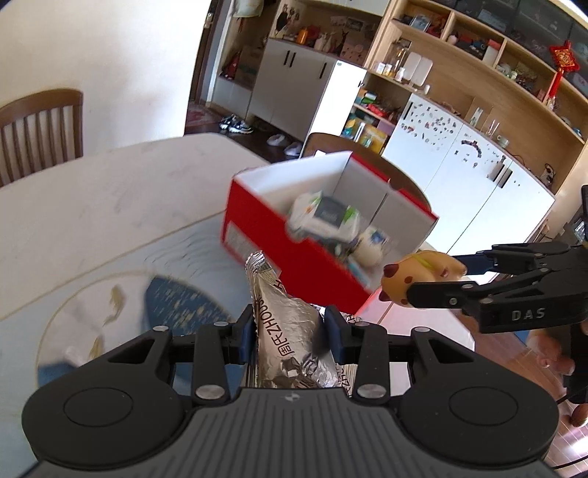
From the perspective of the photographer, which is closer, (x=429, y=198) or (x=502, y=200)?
(x=502, y=200)

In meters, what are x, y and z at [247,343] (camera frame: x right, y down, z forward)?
(-0.018, 0.040, 0.106)

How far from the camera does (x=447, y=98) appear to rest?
1583 millimetres

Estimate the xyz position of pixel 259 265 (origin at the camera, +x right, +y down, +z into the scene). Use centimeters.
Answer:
(-1.8, 1.2, 15.1)

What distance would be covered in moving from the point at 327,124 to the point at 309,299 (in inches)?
69.50

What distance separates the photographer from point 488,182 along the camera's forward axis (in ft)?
4.704

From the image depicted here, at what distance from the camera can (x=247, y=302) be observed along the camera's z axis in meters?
0.318

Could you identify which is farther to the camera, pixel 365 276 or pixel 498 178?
pixel 498 178

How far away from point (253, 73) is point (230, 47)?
565mm

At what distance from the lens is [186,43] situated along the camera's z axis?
0.902 meters

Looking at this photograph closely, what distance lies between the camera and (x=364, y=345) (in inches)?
3.43

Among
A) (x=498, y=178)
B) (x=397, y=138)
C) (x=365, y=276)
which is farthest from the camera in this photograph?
(x=397, y=138)

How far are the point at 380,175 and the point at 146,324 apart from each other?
437 mm

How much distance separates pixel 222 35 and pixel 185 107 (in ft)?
6.061

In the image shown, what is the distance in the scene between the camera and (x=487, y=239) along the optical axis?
157.6cm

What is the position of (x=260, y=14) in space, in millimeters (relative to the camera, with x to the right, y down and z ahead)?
(-313, -2337, 2050)

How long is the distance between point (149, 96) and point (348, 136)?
151.3 centimetres

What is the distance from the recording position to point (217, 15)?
2063 millimetres

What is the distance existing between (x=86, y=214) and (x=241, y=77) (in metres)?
2.609

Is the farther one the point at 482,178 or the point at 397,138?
the point at 397,138

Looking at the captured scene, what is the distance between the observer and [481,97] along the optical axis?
140.5 cm

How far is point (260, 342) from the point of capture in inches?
4.68

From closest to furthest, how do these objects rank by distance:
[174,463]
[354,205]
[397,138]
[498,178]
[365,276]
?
[174,463] < [365,276] < [354,205] < [498,178] < [397,138]
